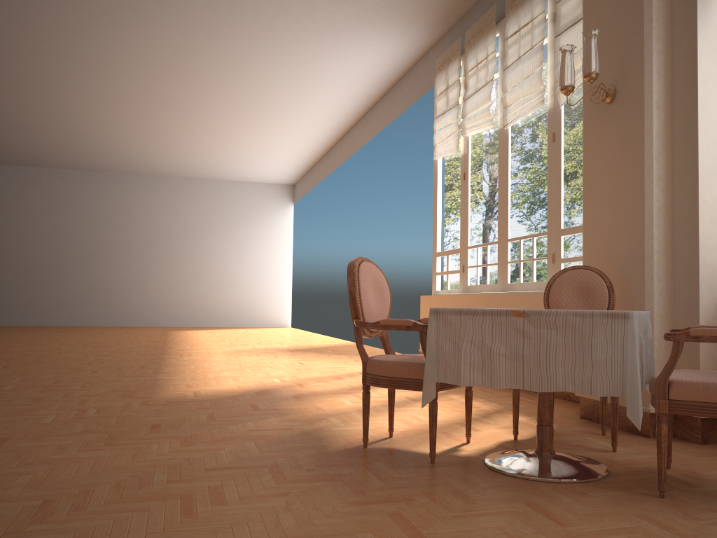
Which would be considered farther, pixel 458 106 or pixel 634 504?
pixel 458 106

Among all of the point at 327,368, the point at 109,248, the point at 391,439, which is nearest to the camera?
the point at 391,439

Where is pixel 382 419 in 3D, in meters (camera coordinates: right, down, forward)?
(0.14, 0.86, 3.70)

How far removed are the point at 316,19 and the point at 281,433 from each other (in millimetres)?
5518

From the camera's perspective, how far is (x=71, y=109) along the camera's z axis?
1086 centimetres

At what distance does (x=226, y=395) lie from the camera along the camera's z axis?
4571mm

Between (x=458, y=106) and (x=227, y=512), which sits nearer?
(x=227, y=512)

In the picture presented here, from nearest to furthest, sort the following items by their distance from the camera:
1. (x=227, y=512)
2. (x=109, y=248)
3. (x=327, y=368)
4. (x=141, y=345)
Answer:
(x=227, y=512)
(x=327, y=368)
(x=141, y=345)
(x=109, y=248)

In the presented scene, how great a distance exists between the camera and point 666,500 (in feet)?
7.34

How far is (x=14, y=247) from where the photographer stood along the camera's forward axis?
15444 millimetres

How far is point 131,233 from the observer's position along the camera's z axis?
16229 mm

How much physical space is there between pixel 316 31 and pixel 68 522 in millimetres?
6797

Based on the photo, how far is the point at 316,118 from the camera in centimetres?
1117

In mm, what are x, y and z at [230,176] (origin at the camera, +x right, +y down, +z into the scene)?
(-3395, -2647, 16495)

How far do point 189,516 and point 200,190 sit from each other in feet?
51.0

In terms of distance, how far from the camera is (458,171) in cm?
688

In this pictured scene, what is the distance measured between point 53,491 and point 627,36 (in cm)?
365

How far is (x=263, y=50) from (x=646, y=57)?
5807mm

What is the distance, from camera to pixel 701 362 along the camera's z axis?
319cm

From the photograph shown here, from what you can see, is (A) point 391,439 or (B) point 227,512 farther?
(A) point 391,439

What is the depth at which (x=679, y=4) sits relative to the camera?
338 cm

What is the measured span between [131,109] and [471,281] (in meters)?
7.32

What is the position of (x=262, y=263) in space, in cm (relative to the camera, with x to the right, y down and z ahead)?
(-266, -37, 1714)
